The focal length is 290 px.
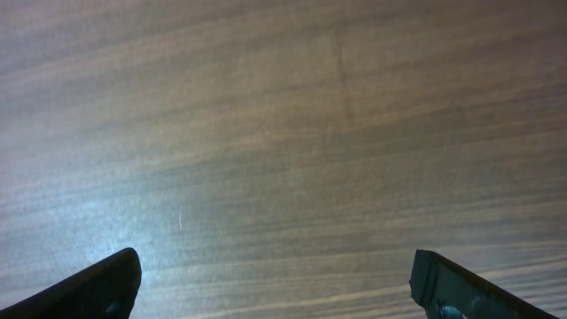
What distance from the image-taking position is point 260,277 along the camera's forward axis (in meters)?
0.209

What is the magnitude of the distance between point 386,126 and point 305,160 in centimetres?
7.1

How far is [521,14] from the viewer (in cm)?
24.6

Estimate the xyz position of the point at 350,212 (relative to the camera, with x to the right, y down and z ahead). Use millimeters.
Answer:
(52, 40, 214)

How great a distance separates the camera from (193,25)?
11.78 inches

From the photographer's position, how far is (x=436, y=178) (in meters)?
0.213

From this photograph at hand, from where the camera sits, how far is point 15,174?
0.891 feet

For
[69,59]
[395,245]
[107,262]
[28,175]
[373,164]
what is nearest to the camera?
[107,262]

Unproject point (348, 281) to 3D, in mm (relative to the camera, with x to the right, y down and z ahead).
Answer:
(47, 85, 199)

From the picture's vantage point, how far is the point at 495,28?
0.804 feet

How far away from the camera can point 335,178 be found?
22.4 cm

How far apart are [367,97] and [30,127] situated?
33.0 centimetres

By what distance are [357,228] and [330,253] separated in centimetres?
2.7

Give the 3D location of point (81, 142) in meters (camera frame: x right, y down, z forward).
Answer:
(-0.190, -0.016, 0.272)

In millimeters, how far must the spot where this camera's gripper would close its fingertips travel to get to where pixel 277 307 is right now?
127

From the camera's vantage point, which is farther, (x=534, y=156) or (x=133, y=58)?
(x=133, y=58)

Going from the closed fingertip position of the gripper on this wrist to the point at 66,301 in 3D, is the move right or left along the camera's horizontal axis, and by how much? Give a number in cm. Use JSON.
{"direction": "left", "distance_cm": 4.7}

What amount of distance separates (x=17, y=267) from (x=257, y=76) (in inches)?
10.32

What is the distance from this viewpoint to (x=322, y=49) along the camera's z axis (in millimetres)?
265

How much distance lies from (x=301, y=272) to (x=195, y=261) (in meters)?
0.082

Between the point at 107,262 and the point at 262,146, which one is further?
the point at 262,146

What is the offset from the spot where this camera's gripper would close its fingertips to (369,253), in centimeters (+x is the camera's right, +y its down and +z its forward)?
(6.3, 3.3, 10.8)

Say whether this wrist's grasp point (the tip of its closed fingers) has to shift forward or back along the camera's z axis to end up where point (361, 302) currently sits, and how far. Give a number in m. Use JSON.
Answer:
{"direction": "forward", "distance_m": 0.099}

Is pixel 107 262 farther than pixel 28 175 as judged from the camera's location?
No

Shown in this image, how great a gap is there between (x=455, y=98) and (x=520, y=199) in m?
0.087

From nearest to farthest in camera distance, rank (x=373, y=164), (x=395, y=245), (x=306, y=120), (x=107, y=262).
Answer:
(x=107, y=262) < (x=395, y=245) < (x=373, y=164) < (x=306, y=120)

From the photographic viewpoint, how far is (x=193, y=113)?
0.263 meters
